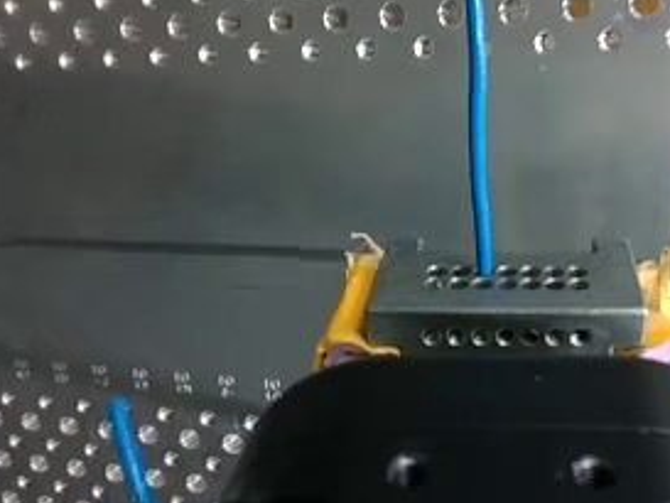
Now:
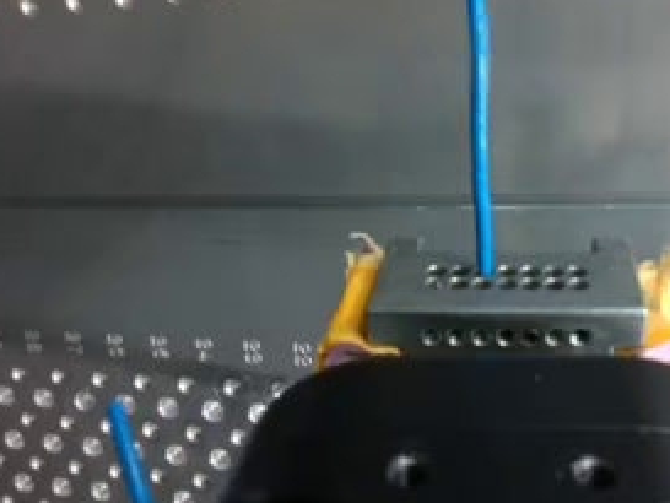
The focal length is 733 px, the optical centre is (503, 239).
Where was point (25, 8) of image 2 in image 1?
[63, 62]
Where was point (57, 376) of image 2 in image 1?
[83, 406]
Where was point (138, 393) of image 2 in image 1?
[161, 425]
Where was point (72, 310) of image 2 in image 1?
[99, 345]
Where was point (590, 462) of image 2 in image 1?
on the gripper
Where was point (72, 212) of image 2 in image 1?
[102, 253]
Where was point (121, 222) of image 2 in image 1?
[150, 264]
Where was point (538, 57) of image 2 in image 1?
[551, 130]
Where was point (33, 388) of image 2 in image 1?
[58, 416]
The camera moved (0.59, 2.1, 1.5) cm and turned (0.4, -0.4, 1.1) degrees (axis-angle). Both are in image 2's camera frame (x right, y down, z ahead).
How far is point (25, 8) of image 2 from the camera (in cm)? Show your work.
In image 1: (63, 62)
Lens distortion: small
Corrected for the turn = (63, 62) rotated by (-0.4, 0.4, -1.1) degrees = (67, 77)
Parallax in y = 77 - 8 = 69 px
Pixels from centre = 77 - 239 = -162 px
Depth = (focal length * move down - pixels from centre * move ahead) / parallax = (733 * 2.1 - (-162) * 1.5) / 69 = (1539.3 - (-243)) / 69 = 1782.3 / 69 = 25.8 cm
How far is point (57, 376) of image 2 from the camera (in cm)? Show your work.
In image 1: (83, 406)
Lens distortion: small
Corrected for the turn = (83, 406) rotated by (-0.4, 0.4, -1.1) degrees = (92, 419)
Parallax in y = 419 - 376 = 43 px
Pixels from centre = 419 - 239 = 180 px
Depth = (focal length * move down - pixels from centre * move ahead) / parallax = (733 * 2.1 - 180 * 1.5) / 43 = (1539.3 - 270) / 43 = 1269.3 / 43 = 29.5 cm
